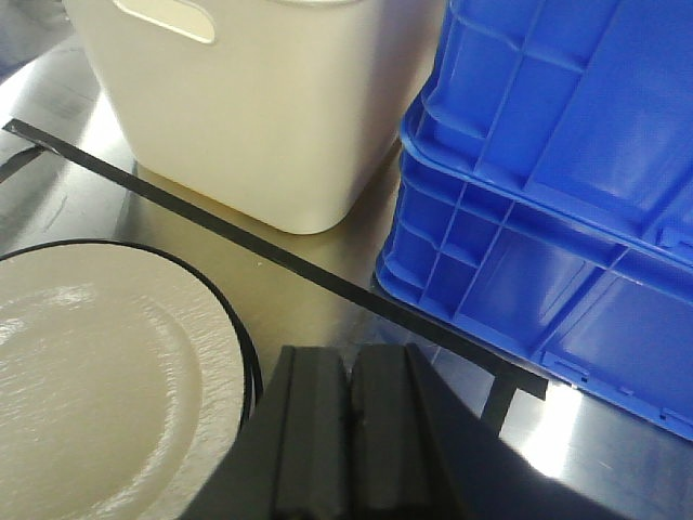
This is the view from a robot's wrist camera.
farther from lens, the disk @ 99,379 or the point at 406,473: the disk @ 99,379
depth of the point at 473,199: 34.3 cm
camera-to-point at 600,413 distance: 42.6 cm
depth of the point at 43,106: 56.9 cm
sensor-to-point at 509,234 distance: 35.1 cm
the point at 175,167 distance to camera: 49.0 cm
estimated 3D distance, the point at 473,199 to the point at 406,473: 28.1 cm
depth of the point at 140,350: 36.7 cm
